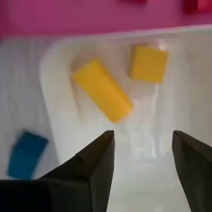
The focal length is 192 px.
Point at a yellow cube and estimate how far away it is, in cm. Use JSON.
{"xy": [148, 63], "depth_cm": 17.7}
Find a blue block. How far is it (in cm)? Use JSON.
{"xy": [26, 154], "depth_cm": 20.2}
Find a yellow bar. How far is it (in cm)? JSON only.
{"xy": [103, 89], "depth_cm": 18.0}
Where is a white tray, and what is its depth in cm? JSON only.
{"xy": [197, 53], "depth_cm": 20.2}
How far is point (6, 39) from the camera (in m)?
0.189
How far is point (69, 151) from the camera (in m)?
0.223
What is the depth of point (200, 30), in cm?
12.7
